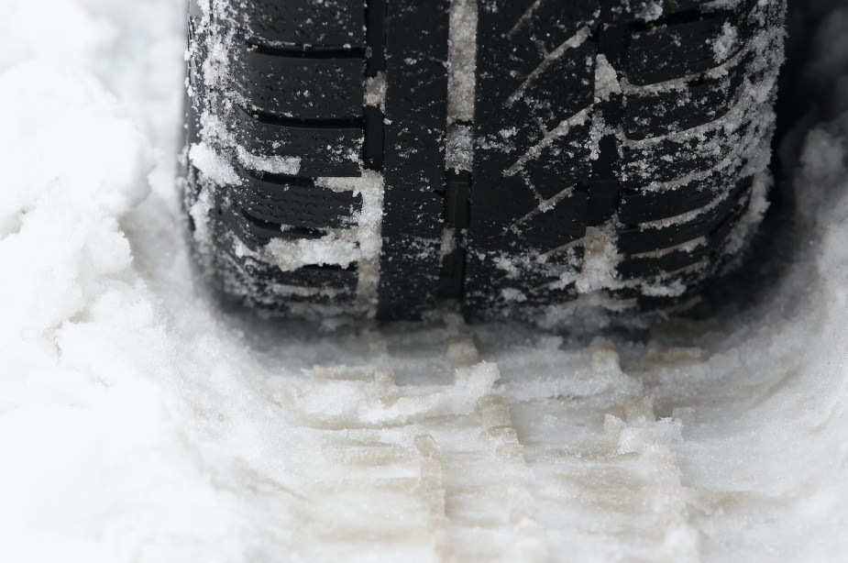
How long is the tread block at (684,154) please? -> 2.0in
